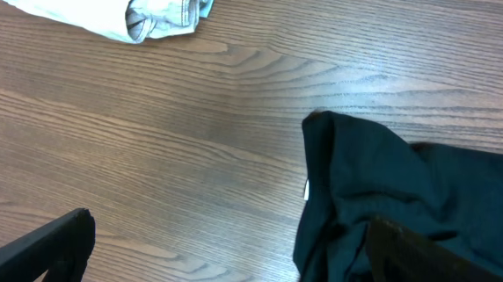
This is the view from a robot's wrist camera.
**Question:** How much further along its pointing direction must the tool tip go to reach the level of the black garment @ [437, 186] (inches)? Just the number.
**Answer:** 6.5

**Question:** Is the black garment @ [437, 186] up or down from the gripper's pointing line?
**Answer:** down

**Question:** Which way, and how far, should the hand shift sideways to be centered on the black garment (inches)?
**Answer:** 8.4 right

